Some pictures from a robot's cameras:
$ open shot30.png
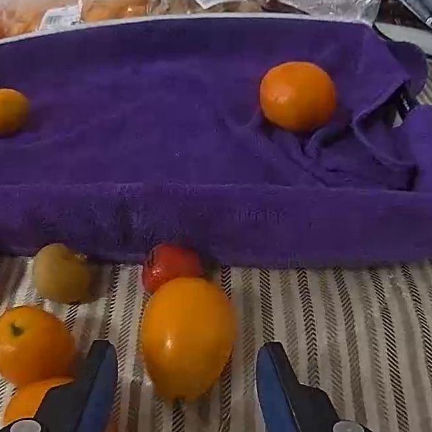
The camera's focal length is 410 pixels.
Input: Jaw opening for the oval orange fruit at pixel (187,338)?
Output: 3.1 cm
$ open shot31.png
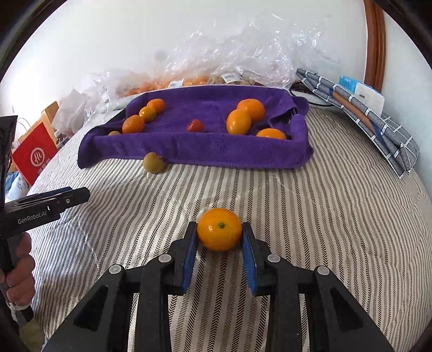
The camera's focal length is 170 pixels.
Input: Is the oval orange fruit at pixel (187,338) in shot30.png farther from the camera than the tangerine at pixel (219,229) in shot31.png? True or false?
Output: true
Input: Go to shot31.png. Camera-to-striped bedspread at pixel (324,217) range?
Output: 13.1 cm
